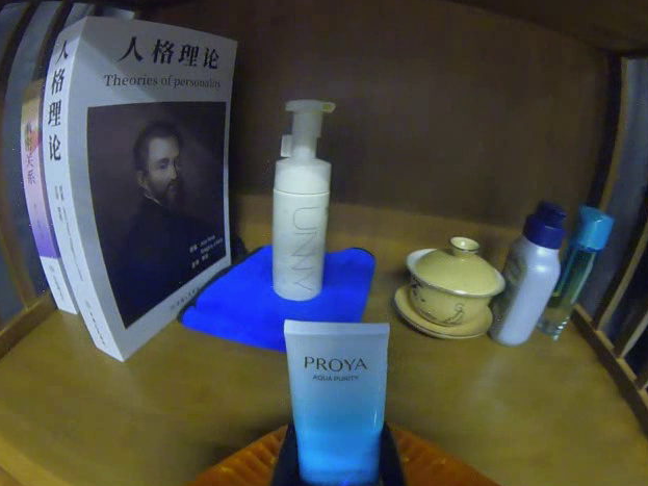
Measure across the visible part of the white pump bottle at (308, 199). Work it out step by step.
True size ≈ 3.9 cm
Edges: (274, 198), (328, 201)
Apparent size = √((328 - 274)² + (201 - 198)²) = 54 px
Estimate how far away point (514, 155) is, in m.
0.284
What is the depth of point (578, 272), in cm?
24.6
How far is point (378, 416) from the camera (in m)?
0.122
